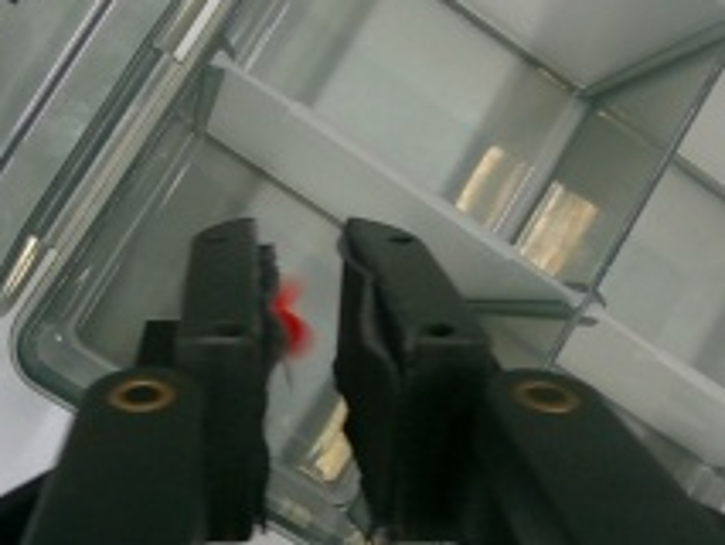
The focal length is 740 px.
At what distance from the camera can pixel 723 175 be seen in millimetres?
160

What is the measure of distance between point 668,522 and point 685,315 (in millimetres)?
112

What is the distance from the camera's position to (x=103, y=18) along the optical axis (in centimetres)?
11.5

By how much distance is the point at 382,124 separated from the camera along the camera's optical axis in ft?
0.480

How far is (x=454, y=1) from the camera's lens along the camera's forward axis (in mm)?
149

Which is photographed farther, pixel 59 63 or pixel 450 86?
pixel 450 86

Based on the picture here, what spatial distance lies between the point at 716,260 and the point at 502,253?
78 millimetres

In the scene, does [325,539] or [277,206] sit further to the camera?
[277,206]

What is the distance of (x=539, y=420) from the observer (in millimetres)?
73

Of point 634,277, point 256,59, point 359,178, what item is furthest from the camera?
point 634,277

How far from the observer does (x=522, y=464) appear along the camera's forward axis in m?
0.068

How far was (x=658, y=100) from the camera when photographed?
0.429 feet

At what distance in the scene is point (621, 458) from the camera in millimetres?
68

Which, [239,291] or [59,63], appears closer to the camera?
[239,291]

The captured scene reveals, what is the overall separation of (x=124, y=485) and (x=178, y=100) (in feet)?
0.189

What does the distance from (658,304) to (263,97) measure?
3.97 inches

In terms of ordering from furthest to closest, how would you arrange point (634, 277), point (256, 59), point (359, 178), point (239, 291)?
point (634, 277)
point (256, 59)
point (359, 178)
point (239, 291)

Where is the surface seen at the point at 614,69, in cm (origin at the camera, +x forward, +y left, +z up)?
(14.6, -4.5, 3.7)

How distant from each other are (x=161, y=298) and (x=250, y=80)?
0.170 feet

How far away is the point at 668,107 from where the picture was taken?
0.126m

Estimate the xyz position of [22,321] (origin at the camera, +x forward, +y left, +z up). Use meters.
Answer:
(0.092, 0.045, -0.006)

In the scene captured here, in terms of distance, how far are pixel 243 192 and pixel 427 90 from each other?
4.1 cm

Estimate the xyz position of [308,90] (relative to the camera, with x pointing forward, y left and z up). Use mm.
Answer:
(142, 11, 35)
